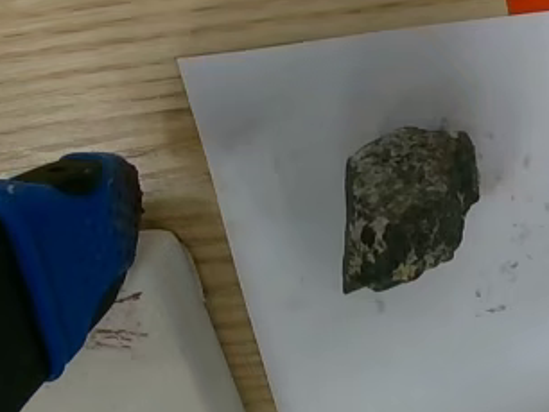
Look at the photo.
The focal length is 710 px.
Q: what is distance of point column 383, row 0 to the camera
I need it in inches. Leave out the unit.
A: 4.3
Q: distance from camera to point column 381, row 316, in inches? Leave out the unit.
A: 5.4
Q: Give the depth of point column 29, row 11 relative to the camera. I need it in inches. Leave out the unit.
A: 4.8
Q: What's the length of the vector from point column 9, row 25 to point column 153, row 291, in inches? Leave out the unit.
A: 2.0
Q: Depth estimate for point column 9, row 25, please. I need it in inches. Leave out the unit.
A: 4.9
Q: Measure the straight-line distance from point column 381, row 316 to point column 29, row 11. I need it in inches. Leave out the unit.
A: 3.3
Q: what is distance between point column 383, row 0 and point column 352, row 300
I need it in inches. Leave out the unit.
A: 2.3
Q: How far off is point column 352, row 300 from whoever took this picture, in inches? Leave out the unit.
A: 5.4
